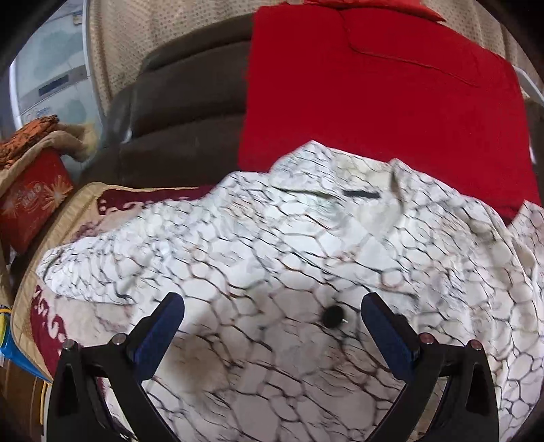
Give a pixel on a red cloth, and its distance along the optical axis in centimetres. 380,95, 34.8 centimeters
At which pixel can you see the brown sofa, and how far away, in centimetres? 184,105, 48.8 centimeters
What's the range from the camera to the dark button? ~17.9 centimeters
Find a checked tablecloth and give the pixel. I can't see the checked tablecloth here.
